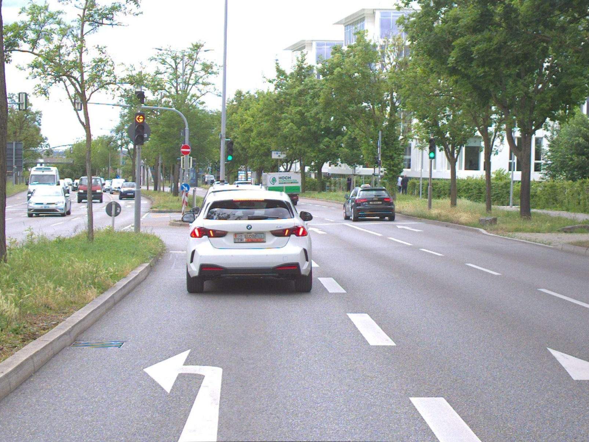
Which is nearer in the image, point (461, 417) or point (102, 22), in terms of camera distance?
point (461, 417)

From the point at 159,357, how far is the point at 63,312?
310cm

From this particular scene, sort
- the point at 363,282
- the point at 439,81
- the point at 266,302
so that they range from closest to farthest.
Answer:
the point at 266,302 < the point at 363,282 < the point at 439,81

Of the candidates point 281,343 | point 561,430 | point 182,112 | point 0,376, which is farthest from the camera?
point 182,112

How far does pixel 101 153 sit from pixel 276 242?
10036 mm

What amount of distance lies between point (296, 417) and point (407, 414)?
0.75 m

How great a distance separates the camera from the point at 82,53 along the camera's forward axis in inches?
987

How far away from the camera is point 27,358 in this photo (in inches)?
397

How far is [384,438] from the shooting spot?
7.79 metres

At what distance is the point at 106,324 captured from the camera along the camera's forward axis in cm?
1395

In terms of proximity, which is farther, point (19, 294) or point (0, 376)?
point (19, 294)

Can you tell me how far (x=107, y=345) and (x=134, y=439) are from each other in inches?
186

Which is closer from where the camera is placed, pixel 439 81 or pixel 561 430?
pixel 561 430

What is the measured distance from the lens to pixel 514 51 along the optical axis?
2988 centimetres

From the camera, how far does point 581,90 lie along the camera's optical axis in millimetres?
43186

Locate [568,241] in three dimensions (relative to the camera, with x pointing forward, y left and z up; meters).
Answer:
(33.27, -7.22, -0.52)

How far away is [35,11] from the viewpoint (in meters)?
27.0

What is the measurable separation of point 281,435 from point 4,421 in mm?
1853

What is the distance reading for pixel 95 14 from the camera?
88.1 feet

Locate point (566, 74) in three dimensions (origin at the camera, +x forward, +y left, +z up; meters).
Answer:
(44.07, -9.49, 5.07)

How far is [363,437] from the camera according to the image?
7.86 metres

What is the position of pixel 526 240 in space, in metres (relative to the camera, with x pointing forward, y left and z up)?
(33.77, -6.21, -0.53)

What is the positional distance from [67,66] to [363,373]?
1713 cm
